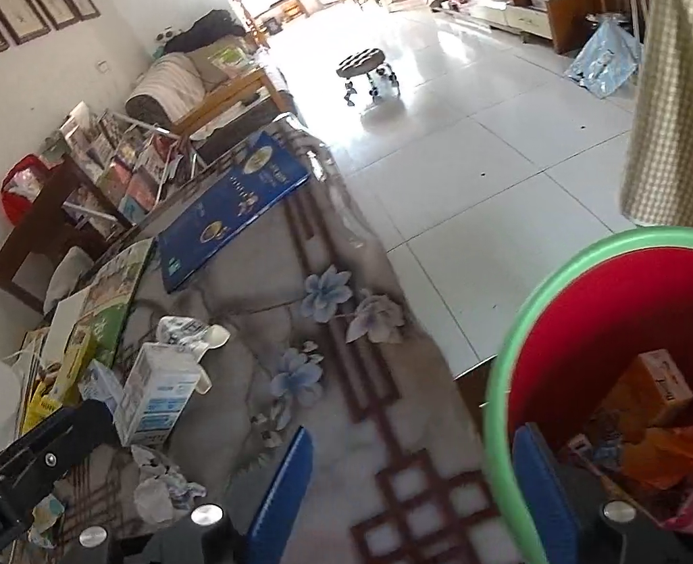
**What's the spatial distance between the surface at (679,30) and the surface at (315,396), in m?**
0.525

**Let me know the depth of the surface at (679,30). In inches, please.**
10.7

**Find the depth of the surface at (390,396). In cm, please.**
30.1

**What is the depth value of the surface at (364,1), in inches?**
157.5

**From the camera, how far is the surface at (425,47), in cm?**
266.8

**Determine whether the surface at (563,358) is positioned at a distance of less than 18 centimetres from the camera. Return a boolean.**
false

